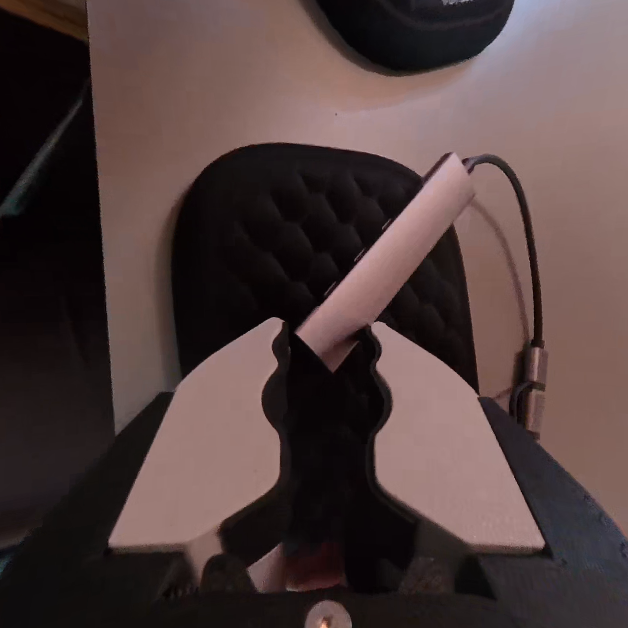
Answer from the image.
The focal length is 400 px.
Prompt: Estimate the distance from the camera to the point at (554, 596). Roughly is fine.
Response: Around 0.05 m.

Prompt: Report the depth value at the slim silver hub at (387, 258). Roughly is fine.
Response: Around 0.15 m.

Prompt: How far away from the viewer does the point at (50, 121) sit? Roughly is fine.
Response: Around 0.19 m.

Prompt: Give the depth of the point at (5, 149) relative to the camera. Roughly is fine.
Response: Around 0.18 m.

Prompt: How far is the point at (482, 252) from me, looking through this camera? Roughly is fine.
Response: Around 0.21 m.

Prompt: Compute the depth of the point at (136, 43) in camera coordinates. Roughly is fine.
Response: Around 0.15 m.

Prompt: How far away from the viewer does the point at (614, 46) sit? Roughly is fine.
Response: Around 0.29 m.

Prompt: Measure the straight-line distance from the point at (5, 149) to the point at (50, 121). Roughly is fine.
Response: Around 0.02 m.

